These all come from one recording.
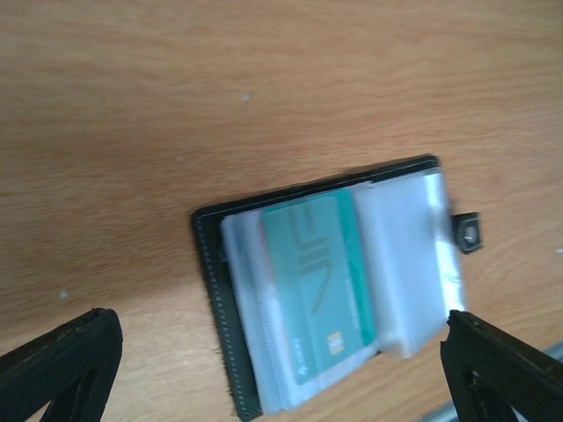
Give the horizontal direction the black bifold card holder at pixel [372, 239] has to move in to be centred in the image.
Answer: Left.
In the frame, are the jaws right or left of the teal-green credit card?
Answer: Left.
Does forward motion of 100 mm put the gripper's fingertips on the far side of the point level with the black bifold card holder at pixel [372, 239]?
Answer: Yes.
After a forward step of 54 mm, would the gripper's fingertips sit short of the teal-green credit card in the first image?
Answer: Yes.
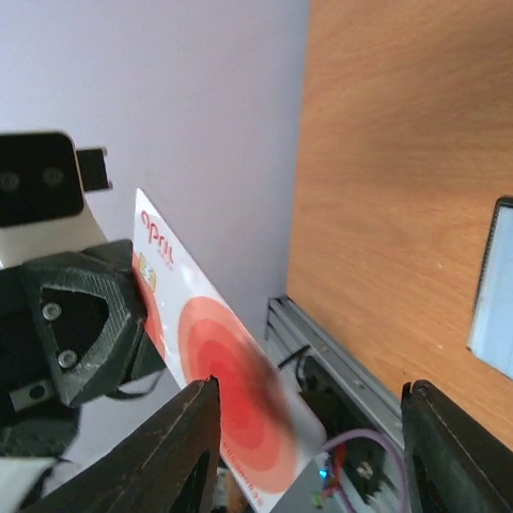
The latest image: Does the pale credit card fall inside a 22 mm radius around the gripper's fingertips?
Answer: Yes.
